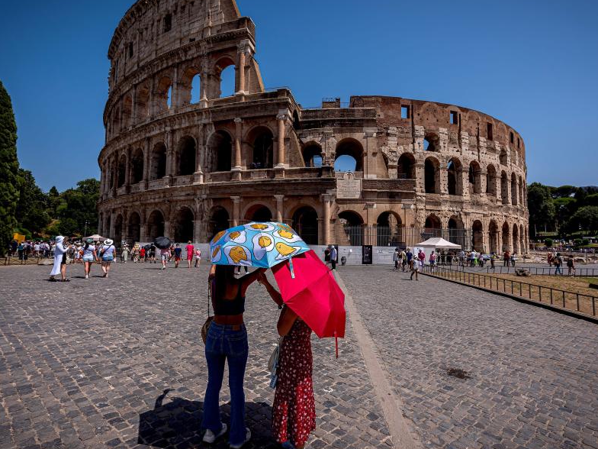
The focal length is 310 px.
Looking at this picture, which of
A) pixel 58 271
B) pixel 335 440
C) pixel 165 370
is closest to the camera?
pixel 335 440

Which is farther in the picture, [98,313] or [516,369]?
[98,313]

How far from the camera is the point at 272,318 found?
295 inches

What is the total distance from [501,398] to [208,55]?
27.7 meters

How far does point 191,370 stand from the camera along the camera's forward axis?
4.53 metres

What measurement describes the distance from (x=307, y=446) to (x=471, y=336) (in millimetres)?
5075

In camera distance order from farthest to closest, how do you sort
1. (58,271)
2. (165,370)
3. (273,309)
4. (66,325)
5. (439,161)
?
(439,161), (58,271), (273,309), (66,325), (165,370)

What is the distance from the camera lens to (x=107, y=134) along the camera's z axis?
34495mm

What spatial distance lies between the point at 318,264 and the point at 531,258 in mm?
45213

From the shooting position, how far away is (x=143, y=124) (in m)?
26.8

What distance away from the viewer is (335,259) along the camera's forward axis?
20.3 m

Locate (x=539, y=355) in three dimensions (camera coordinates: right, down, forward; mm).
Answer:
(4166, 2267, 5818)

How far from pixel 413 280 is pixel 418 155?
59.4ft

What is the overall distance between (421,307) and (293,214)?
577 inches

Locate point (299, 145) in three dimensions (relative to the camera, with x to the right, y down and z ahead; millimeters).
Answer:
(-51, -6080, 23912)

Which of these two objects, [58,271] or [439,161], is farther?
[439,161]

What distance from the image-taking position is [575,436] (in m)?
3.46

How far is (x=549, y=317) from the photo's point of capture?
886 centimetres

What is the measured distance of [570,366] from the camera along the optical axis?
5323 mm

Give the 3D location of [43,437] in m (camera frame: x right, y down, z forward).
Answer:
(-2.47, 2.04, 2.91)

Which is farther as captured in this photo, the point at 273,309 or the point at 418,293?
the point at 418,293

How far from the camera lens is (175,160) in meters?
25.2

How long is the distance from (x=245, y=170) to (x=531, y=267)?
76.5 ft
